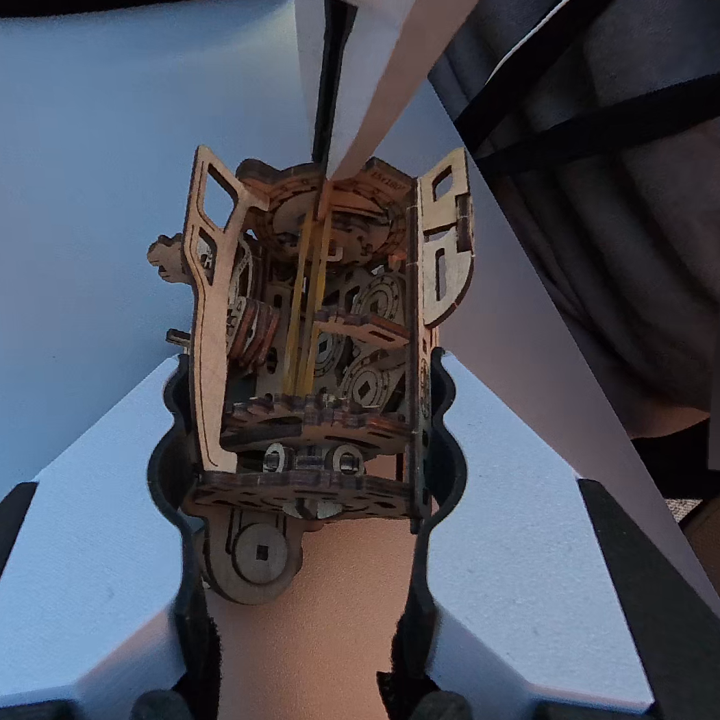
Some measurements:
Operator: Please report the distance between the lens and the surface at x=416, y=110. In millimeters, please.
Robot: 246
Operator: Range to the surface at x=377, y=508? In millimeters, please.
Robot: 113
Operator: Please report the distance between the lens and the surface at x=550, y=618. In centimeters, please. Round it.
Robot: 7
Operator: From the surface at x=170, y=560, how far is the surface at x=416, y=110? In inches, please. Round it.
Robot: 9
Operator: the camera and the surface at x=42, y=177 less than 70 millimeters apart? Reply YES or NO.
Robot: NO
